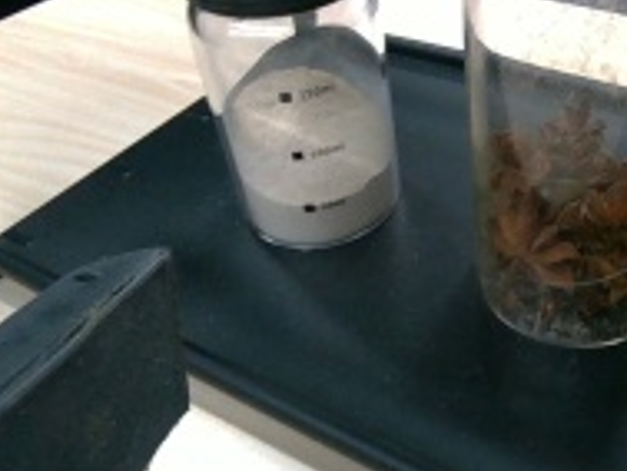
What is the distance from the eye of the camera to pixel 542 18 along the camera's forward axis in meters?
0.15

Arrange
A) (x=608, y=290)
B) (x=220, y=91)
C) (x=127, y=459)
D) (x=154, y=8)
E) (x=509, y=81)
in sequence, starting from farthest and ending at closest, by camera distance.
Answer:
1. (x=154, y=8)
2. (x=220, y=91)
3. (x=608, y=290)
4. (x=509, y=81)
5. (x=127, y=459)

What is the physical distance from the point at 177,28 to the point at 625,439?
35.5 centimetres

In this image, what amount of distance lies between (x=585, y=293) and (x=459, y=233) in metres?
0.07

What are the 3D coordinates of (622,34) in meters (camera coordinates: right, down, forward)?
(0.065, -0.042, 0.142)

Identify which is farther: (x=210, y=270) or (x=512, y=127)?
(x=210, y=270)

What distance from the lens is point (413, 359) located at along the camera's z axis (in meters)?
0.22

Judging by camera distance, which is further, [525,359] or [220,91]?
[220,91]

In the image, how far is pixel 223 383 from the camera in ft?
0.71

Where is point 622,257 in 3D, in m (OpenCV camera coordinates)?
(0.082, 0.006, 0.181)

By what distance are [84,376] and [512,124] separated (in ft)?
0.41

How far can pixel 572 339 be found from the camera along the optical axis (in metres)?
0.20

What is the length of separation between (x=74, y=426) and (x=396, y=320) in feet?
0.53

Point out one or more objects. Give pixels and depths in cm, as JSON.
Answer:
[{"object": "tall star anise jar", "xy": [595, 91], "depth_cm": 15.1}]

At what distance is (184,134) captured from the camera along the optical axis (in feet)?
1.08

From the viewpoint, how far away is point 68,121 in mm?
376

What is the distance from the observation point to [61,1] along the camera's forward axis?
19.65 inches

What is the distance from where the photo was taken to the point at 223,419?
222 mm
